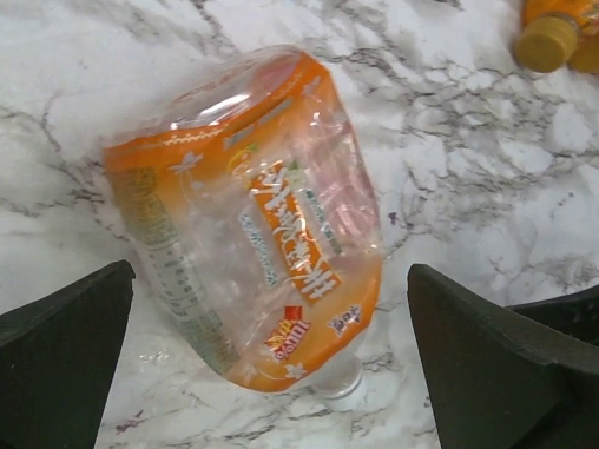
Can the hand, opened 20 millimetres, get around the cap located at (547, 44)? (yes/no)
No
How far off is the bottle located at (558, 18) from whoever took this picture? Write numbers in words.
Three hundred forty-seven millimetres
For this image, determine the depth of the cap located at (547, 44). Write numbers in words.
Three hundred forty-eight millimetres
